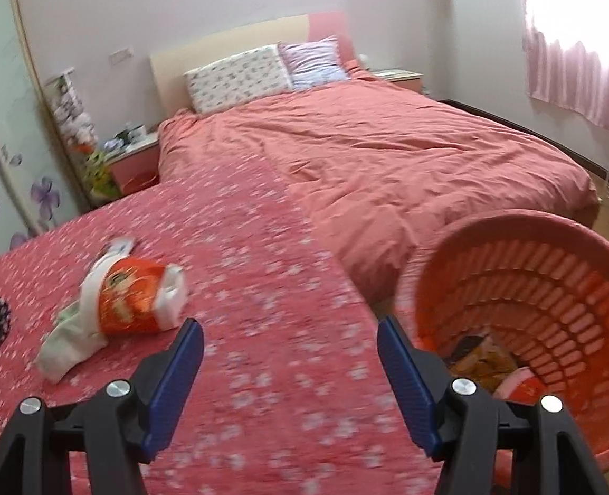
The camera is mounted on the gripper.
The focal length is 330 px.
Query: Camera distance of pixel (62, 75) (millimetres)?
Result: Maybe 1524 mm.
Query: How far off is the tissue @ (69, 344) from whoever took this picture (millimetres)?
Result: Roughly 214 mm.
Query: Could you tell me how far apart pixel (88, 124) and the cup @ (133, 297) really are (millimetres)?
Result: Looks like 2287 mm.
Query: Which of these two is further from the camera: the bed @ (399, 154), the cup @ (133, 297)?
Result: Farther: the bed
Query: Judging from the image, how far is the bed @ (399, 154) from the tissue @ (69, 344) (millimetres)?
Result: Somewhere around 1035 mm.
